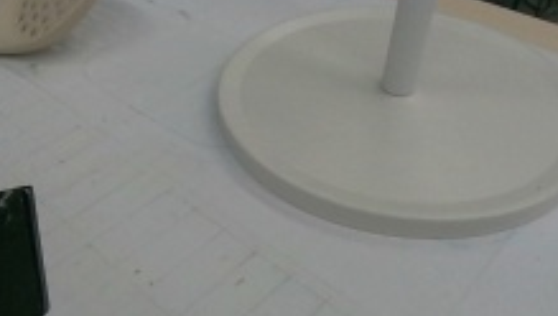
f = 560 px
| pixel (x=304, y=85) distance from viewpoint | 326 millimetres |
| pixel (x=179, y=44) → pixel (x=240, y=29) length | 47 millimetres |
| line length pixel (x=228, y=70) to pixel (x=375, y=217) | 138 millimetres |
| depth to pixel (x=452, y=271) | 240 millimetres |
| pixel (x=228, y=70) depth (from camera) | 335 millimetres |
